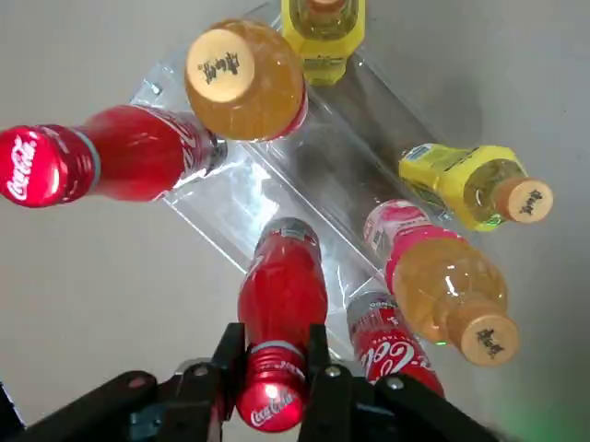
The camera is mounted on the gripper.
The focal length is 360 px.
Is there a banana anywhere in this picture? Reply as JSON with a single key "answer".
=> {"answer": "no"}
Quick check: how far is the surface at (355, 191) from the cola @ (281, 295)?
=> 11.4 in
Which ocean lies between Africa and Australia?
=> The Indian Ocean
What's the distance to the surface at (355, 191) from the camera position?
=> 17.7 in
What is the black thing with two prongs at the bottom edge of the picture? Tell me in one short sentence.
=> It is a gripper.
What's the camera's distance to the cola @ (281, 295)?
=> 7.2 in
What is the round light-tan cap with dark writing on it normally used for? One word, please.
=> Sealing
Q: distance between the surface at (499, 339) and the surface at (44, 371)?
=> 24.5 in
